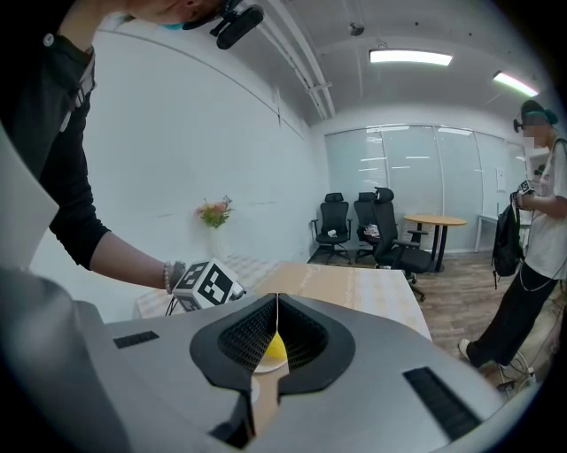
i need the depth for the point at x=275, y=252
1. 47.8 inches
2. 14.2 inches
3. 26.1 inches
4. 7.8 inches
1
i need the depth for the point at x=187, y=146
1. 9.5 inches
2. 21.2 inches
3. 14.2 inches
2
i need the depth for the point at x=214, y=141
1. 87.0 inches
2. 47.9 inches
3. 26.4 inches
3
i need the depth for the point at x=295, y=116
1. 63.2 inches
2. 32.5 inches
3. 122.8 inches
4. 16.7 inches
1
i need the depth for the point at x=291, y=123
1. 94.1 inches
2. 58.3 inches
2
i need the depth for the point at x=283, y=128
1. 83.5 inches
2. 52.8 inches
2
